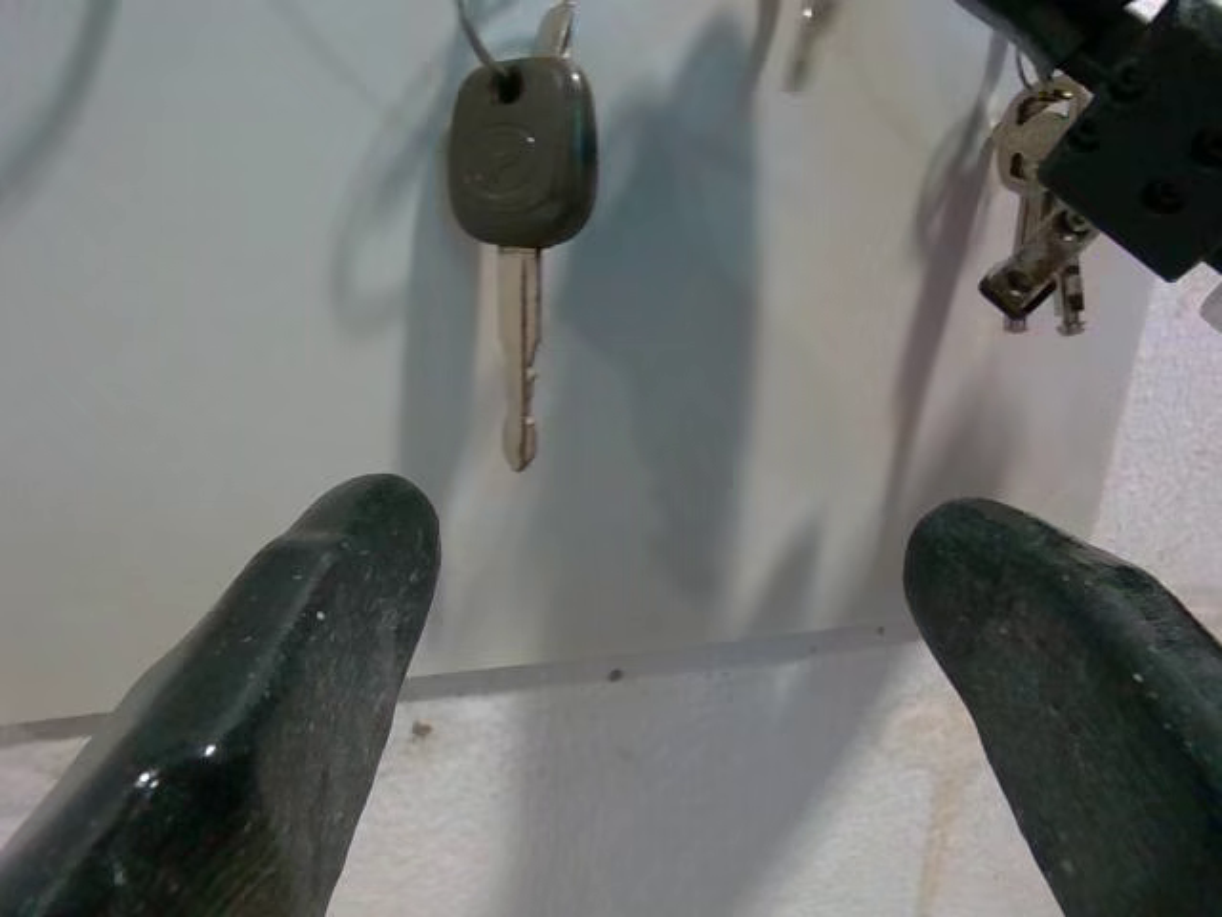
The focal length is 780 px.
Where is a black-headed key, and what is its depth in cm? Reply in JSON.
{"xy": [522, 172], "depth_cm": 14.4}
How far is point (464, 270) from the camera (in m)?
0.16
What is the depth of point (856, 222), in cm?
17.8
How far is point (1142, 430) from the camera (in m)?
0.23
